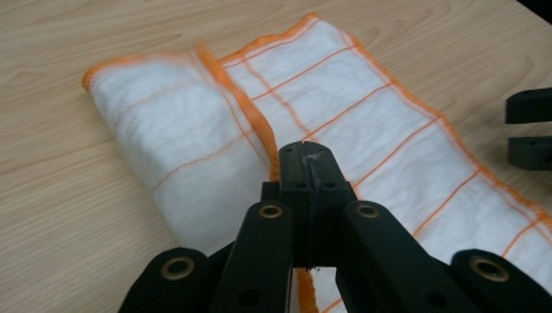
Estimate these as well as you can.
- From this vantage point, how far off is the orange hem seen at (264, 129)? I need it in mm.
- around 176 mm
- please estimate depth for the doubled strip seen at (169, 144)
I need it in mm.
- around 157 mm
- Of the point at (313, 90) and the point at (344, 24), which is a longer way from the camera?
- the point at (344, 24)
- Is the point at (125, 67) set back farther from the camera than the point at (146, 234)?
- yes
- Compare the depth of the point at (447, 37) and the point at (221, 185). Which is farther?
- the point at (447, 37)
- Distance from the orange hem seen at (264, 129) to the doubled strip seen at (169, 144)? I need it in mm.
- around 56 mm
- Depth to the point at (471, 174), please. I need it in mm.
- around 195 mm
